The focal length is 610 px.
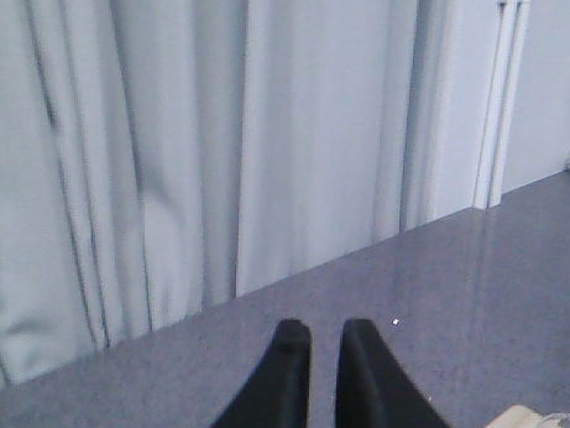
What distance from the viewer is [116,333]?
2.134ft

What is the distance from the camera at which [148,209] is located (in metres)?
0.66

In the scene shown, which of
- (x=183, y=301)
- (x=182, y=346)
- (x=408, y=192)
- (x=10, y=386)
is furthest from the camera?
(x=408, y=192)

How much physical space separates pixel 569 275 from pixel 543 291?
0.234 ft

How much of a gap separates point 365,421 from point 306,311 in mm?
642

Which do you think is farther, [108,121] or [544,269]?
[544,269]

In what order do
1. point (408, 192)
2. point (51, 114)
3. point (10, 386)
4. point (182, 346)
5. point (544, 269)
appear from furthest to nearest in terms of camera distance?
point (408, 192) > point (544, 269) > point (182, 346) > point (10, 386) > point (51, 114)

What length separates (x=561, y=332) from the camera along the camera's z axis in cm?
67.9

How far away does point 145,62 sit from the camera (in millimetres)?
600

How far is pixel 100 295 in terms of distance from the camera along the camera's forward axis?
624 millimetres

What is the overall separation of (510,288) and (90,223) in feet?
1.69

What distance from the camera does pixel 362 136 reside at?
2.674 feet

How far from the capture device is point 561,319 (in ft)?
2.31

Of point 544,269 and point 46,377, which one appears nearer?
point 46,377

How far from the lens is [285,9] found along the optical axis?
0.68 metres

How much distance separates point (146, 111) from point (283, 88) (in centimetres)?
17.1

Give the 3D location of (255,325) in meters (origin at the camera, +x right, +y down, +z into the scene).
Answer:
(-0.032, 0.124, 0.687)

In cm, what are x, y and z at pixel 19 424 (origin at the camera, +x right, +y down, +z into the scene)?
(-22.0, 17.5, 53.7)

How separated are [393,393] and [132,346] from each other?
0.59 metres

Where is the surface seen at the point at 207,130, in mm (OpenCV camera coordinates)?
(-85, -91, 669)

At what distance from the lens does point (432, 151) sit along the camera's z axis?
3.133 ft

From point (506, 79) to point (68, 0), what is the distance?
0.72 metres

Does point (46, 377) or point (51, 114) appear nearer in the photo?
point (51, 114)
